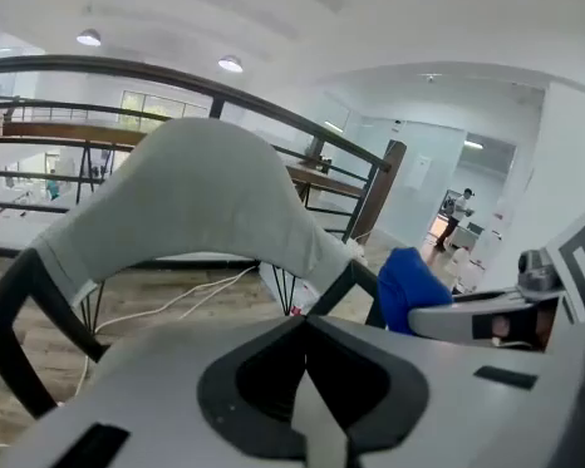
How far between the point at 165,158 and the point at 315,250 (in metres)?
0.326

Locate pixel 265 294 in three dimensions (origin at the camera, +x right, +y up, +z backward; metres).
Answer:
(-0.157, -0.351, -1.078)

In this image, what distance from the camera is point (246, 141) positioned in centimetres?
35.0

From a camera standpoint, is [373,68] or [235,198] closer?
[235,198]

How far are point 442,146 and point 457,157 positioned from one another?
35.4cm

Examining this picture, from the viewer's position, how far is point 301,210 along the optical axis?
0.399 meters

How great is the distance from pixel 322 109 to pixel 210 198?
4130 mm

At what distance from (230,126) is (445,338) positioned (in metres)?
0.438

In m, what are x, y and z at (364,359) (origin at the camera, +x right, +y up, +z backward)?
(0.027, -0.049, -0.063)

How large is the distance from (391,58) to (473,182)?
139.66 inches

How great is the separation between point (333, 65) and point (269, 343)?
349.2 centimetres

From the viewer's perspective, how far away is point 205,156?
0.312m

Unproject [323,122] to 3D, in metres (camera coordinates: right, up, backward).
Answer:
(0.653, 2.407, -3.680)

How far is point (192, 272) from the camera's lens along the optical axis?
1.016 meters

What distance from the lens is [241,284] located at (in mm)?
1087

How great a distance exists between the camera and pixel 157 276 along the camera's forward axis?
88.8 cm

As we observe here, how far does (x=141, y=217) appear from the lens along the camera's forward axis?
0.267m

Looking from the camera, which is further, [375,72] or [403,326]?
[375,72]

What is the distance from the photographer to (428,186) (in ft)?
9.829

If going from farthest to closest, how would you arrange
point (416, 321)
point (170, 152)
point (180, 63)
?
point (180, 63) → point (170, 152) → point (416, 321)

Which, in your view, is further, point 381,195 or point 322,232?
point 381,195

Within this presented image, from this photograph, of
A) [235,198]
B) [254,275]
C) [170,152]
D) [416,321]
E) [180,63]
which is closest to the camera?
[416,321]

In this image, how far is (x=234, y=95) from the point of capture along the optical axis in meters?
0.793
